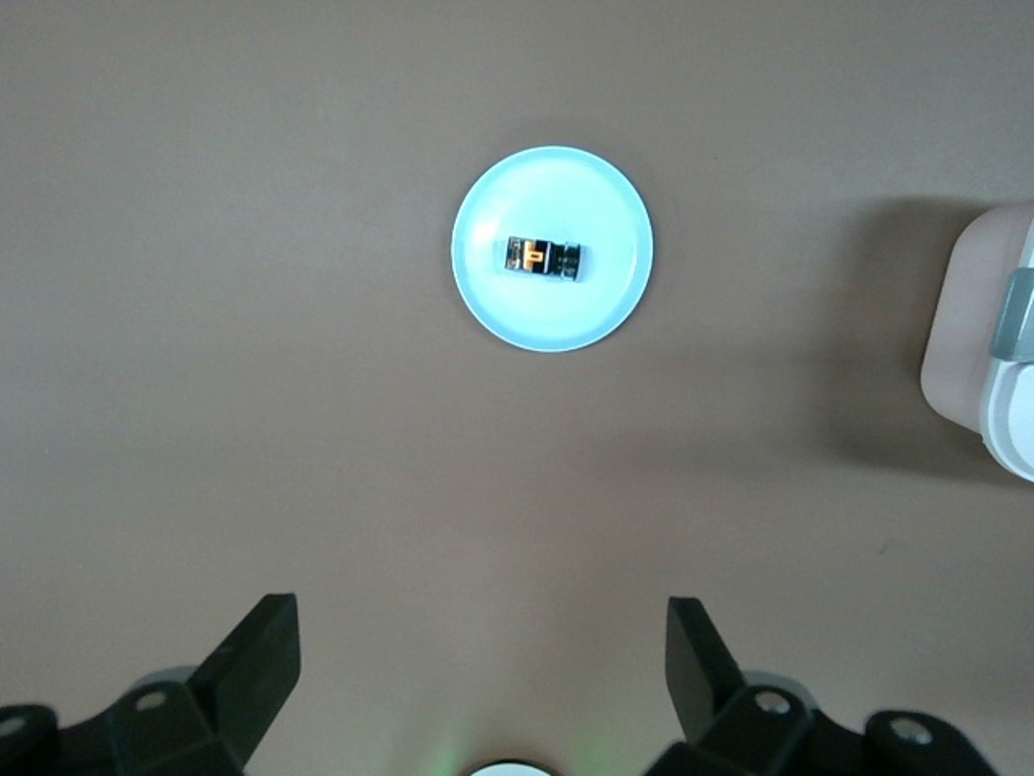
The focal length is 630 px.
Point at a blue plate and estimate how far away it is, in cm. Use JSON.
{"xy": [558, 194], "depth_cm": 57.7}
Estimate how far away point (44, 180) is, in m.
0.607
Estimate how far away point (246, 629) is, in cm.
13.2
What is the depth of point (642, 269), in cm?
58.0
